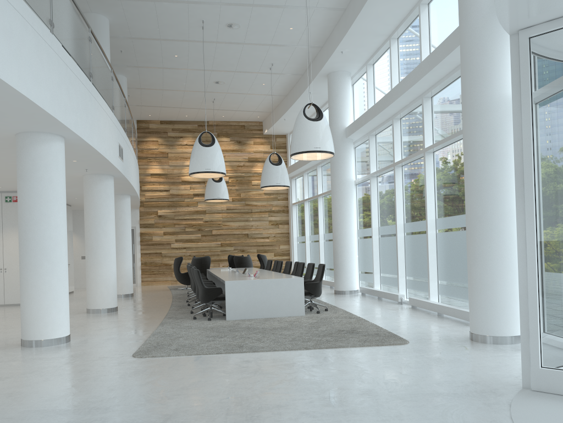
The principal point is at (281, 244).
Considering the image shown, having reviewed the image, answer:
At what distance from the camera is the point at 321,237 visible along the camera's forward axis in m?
17.4

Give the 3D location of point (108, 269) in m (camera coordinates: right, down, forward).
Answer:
(-3.88, 0.54, 10.93)

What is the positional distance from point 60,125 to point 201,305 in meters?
4.73

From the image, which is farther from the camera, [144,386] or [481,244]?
[481,244]

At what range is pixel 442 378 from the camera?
469 cm

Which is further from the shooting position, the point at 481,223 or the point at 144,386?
the point at 481,223

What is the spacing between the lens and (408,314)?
29.8 ft

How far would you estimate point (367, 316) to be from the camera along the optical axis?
9.05 m

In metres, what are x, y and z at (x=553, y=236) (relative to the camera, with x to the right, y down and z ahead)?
(2.30, -0.07, 4.11)

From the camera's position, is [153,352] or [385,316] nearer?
[153,352]

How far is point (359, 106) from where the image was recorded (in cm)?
1388

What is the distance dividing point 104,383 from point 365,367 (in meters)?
2.71

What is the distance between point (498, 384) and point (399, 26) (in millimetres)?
8753

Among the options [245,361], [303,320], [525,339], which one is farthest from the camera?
[303,320]

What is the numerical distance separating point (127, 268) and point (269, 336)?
28.6 feet

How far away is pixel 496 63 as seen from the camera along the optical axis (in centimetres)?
620

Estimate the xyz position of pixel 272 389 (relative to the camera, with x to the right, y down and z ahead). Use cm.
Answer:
(-8, 133, 453)

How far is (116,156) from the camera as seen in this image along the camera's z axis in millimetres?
10172

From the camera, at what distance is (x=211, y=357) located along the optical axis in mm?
5977

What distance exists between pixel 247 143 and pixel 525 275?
1720 centimetres

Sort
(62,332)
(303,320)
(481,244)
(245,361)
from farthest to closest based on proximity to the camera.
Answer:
(303,320) → (62,332) → (481,244) → (245,361)

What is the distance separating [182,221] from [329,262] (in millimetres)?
6654

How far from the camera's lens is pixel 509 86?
6.23 meters
